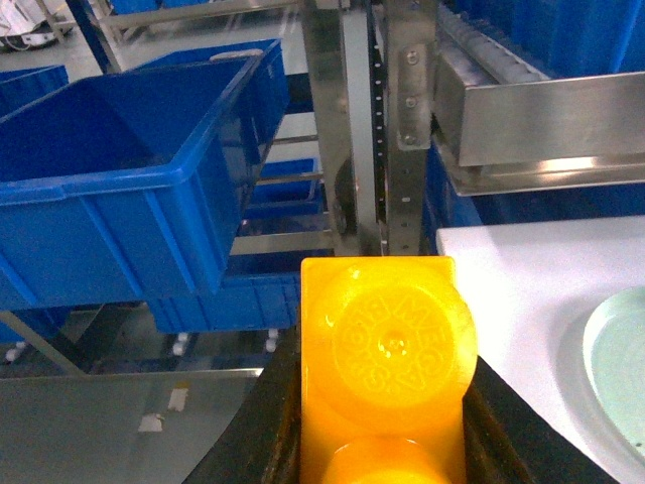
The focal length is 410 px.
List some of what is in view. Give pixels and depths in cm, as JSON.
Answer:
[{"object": "yellow block", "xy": [389, 364], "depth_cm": 7.1}]

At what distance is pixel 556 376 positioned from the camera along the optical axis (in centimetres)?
32.8

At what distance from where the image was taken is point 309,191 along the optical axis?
1.223 m

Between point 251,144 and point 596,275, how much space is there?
53.3 centimetres

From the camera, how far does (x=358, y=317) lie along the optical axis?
73 millimetres

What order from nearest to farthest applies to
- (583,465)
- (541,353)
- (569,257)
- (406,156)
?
(583,465) < (541,353) < (569,257) < (406,156)

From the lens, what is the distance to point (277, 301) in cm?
91.3

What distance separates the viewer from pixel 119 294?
1.559 feet

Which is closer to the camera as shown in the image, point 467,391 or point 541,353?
point 467,391

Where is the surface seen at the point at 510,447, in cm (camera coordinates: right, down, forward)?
(2.8, 3.1, 6.2)

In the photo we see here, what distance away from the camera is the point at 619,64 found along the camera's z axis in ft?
0.996

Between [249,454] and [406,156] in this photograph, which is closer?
[249,454]

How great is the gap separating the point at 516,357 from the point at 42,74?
1.323 m

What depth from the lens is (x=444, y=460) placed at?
0.237 feet

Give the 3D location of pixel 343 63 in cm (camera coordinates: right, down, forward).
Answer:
(1.2, -18.2, 39.2)

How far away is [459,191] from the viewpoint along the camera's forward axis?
1.276 ft

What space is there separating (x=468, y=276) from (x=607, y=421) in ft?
0.556
